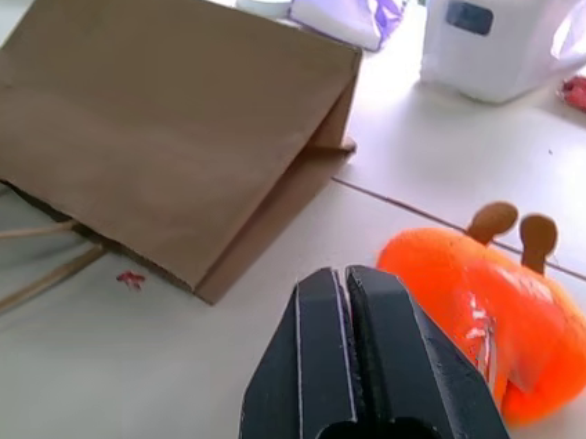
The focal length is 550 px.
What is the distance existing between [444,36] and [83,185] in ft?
1.058

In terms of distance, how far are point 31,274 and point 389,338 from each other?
0.222 metres

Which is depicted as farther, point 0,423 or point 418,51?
point 418,51

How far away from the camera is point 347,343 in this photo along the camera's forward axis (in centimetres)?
7.4

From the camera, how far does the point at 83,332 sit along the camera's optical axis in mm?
227

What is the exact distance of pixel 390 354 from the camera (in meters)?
0.069

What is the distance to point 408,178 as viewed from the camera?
13.87 inches

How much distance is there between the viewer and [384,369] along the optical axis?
0.220 ft

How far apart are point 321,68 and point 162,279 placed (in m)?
0.141

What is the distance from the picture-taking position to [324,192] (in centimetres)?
33.1

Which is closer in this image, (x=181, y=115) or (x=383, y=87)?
(x=181, y=115)

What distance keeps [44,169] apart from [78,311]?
0.081 meters

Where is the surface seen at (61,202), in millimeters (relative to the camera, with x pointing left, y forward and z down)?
(109, 256, -8)

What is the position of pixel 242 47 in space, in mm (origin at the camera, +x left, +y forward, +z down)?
(28, 310, -96)

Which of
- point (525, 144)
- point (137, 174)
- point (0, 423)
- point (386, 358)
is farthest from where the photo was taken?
point (525, 144)

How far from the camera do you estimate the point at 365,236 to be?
0.987ft

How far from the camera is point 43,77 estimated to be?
326 millimetres

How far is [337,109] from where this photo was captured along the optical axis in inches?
12.07

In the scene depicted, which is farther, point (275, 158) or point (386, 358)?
point (275, 158)

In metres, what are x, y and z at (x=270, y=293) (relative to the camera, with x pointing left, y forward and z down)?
(0.011, 0.258, 0.035)

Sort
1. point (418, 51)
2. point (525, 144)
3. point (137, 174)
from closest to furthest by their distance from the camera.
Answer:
point (137, 174), point (525, 144), point (418, 51)

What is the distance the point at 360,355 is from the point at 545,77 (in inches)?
18.10

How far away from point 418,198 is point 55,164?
206mm
